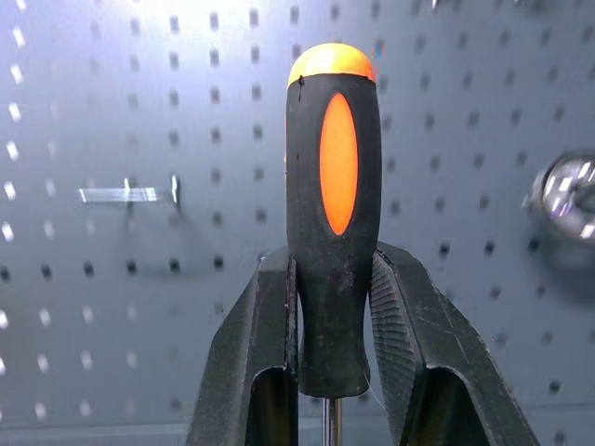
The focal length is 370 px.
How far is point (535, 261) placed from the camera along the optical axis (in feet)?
0.641

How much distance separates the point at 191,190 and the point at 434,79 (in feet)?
0.491

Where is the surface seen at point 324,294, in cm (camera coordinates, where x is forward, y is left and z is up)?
(8.8, -0.7, -1.6)

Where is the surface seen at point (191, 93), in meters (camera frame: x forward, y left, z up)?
(0.208, 0.061, 0.075)

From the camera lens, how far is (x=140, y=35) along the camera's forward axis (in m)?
0.211

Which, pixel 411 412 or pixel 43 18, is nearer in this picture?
pixel 411 412

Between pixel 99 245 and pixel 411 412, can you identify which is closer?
pixel 411 412

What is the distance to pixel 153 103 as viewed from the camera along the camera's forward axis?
8.20 inches

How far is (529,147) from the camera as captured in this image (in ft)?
0.651

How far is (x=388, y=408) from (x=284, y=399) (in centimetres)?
2.5

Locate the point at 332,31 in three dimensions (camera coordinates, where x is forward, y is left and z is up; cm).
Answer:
(20.8, -2.0, 11.1)

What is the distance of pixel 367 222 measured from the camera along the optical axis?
0.088 metres

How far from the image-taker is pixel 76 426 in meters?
0.199

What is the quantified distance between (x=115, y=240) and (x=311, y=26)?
0.542ft

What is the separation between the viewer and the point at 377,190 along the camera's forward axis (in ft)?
0.298

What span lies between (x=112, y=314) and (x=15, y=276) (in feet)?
0.199

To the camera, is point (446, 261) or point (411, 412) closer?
point (411, 412)

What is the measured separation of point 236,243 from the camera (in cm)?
20.5

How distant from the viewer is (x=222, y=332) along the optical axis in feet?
0.231

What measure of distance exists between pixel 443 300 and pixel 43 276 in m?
0.218

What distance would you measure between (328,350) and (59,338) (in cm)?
18.3
